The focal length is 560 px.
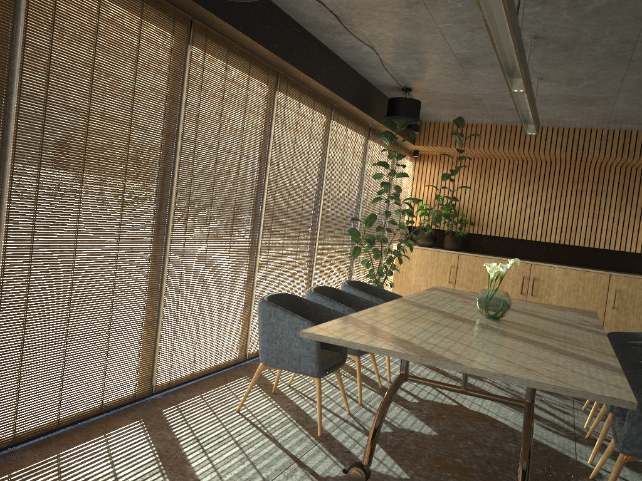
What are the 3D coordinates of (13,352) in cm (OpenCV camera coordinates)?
(-183, 67, 331)

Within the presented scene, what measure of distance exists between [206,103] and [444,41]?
246 cm

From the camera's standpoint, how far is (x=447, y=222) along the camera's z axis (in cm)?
1051

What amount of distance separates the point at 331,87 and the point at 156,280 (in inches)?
125

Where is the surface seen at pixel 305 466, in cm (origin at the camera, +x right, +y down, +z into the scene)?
(-10, 148, 364)

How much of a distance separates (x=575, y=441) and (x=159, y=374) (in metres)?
3.53

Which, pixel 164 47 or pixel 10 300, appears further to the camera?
pixel 164 47

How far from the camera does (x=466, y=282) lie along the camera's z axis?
10011mm

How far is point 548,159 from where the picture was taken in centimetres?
962

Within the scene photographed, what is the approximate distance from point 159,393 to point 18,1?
10.0 ft

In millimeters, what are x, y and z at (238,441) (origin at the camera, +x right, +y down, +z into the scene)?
(-579, 1411, 3904)

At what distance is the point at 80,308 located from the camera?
373 cm

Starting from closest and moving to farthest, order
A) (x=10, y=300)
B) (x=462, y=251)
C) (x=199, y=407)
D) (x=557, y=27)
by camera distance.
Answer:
(x=10, y=300)
(x=199, y=407)
(x=557, y=27)
(x=462, y=251)

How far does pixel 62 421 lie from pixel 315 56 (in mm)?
4188

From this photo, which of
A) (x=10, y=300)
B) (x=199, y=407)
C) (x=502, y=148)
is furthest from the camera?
(x=502, y=148)

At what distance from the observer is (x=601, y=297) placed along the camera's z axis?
9133 millimetres

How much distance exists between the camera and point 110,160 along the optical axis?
3803 millimetres

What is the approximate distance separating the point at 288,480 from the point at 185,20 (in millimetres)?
3418

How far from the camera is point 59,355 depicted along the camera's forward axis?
11.9 feet

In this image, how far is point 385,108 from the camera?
26.9 ft

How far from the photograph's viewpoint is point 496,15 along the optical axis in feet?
10.3

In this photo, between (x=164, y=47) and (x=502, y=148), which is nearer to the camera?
(x=164, y=47)

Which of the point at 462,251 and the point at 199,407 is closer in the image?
the point at 199,407
